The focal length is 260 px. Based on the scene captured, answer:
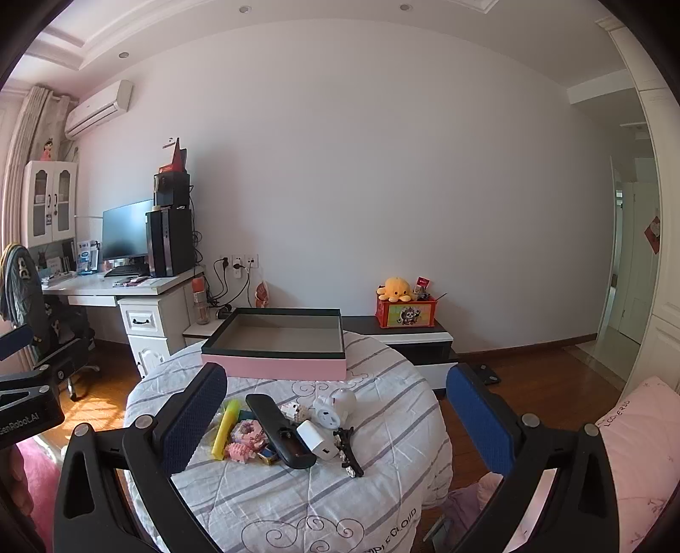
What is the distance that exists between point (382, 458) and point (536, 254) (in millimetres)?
2065

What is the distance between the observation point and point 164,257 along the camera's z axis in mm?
1194

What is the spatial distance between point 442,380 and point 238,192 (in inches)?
64.73

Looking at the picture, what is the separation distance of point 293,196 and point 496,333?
177.3 centimetres

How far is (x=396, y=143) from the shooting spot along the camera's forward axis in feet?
4.592

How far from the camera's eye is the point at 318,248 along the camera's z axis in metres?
1.550

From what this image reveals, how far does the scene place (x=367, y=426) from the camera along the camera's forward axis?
0.350 meters

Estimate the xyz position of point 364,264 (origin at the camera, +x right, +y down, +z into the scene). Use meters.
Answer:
(0.182, -0.164, 1.583)

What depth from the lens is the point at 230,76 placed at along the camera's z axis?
4.021 ft

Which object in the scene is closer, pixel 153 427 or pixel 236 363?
pixel 153 427

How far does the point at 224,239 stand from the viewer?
4.964ft

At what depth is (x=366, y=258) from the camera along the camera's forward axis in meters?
1.575

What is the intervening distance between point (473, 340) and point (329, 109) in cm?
188.9

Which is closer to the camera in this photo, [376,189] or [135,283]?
[135,283]

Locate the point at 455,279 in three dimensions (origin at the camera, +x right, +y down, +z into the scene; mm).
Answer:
(810, -81, 1627)

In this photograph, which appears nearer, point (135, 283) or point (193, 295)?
point (135, 283)

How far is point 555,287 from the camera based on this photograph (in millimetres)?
1674

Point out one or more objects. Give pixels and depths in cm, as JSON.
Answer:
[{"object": "black remote control", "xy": [279, 430], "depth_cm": 30.1}, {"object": "black hair clip", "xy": [349, 451], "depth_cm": 29.3}, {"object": "white charger block", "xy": [317, 440], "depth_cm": 28.2}]
